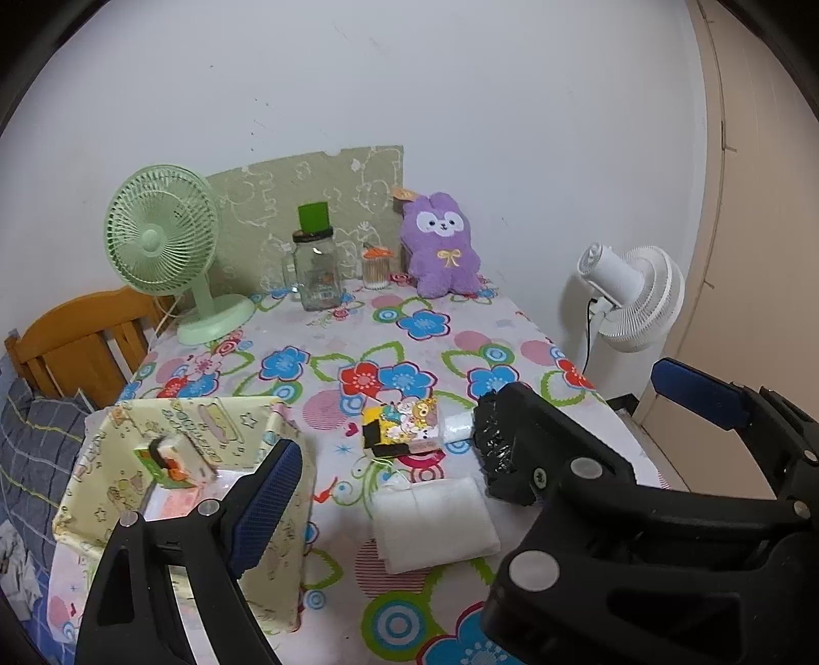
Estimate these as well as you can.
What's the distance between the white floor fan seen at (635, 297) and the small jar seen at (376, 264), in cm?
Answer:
58.6
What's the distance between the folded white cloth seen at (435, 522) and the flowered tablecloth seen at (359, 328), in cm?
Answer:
33.6
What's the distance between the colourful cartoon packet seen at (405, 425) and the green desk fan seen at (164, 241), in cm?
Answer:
41.6
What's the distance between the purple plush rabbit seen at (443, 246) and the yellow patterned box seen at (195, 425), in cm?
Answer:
47.4
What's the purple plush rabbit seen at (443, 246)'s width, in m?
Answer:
0.121
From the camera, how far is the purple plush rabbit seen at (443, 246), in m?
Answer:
0.536
